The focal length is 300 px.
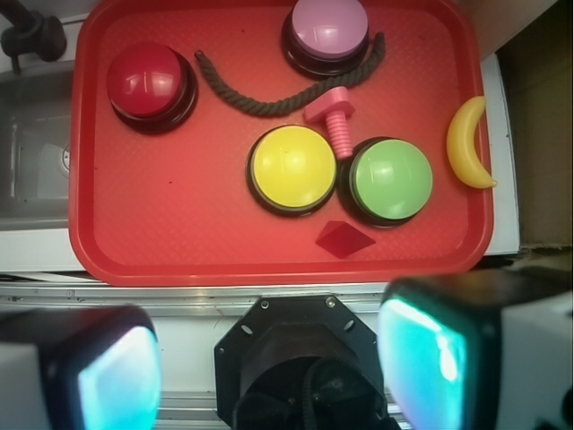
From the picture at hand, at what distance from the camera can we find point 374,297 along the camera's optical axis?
283mm

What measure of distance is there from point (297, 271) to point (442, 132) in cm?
20.5

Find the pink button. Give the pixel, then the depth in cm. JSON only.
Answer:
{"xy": [327, 29], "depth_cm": 26.0}

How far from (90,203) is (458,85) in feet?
1.29

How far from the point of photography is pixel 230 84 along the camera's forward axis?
0.956 ft

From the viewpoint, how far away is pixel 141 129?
28.6 centimetres

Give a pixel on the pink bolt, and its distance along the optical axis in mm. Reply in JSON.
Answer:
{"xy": [335, 120], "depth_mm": 263}

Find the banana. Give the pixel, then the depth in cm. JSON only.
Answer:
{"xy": [468, 142], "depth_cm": 26.8}

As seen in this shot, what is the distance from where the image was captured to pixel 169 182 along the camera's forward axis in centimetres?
28.6

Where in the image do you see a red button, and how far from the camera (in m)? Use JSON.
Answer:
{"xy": [146, 81], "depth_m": 0.258}

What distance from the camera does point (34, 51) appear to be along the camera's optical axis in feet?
0.91

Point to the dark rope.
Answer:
(261, 109)

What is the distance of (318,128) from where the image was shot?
0.944ft

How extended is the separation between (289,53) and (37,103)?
0.27m

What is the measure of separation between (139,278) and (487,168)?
35.0 cm

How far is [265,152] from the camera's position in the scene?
0.26m

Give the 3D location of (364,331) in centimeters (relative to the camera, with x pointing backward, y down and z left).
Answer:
(-26.3, 10.1, -8.3)

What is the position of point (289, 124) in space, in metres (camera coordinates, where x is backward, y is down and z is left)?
(-0.289, -0.093, -0.016)

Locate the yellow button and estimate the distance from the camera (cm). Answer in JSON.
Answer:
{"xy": [292, 167], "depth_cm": 25.5}

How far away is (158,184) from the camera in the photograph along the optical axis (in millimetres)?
286

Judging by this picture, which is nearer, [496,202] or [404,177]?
[404,177]
